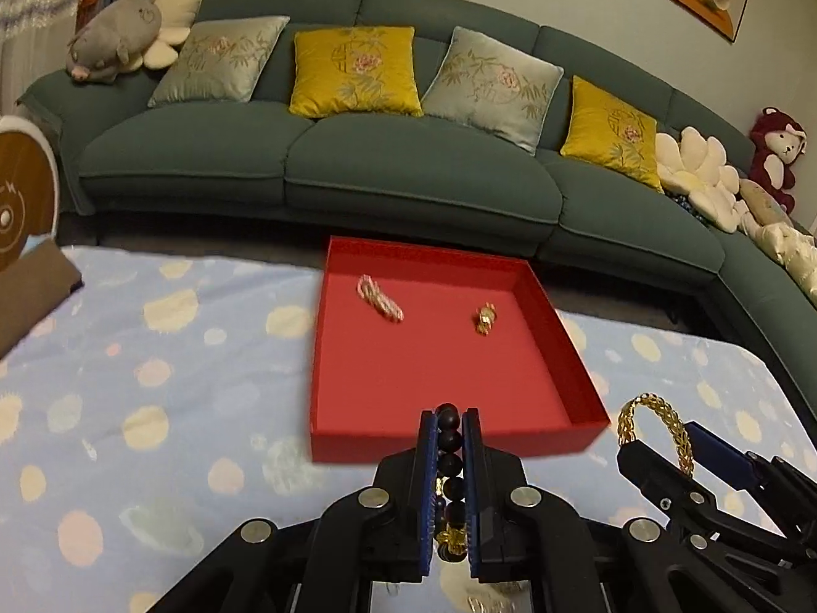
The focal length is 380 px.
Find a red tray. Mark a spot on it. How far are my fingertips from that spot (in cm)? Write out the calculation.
Where the fingertips would meet: pixel (452, 428), depth ≈ 13.1 cm
Red tray: pixel (380, 372), depth ≈ 34.3 cm
Forward = object depth - fingertip depth = 34.3 - 13.1 = 21.2 cm
Right of the fingertips ≈ -6.5 cm
Down from the fingertips ≈ 0.5 cm
Straight-line distance = √(forward² + right² + down²) = √(21.2² + (-6.5)² + 0.5²) = 22.2 cm
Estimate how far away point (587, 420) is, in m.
0.331
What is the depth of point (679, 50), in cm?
123.0
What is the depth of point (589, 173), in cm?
108.3
